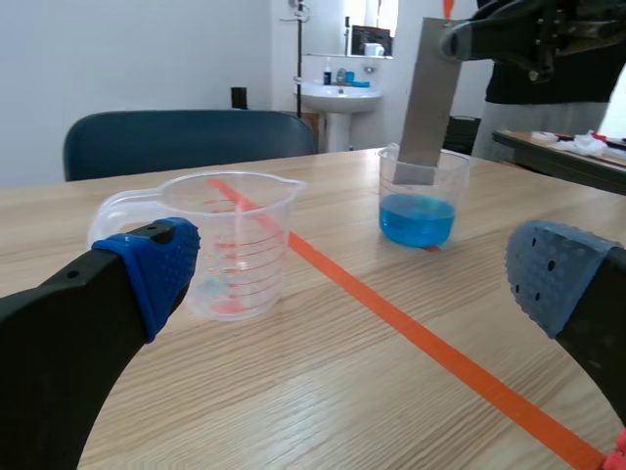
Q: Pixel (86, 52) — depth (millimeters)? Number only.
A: 1678
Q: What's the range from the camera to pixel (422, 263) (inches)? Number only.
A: 14.3
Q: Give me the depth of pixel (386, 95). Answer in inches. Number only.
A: 98.2
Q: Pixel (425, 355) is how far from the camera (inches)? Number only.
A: 9.8
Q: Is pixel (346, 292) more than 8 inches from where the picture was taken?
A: Yes
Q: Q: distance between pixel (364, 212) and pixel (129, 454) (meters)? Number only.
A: 0.360
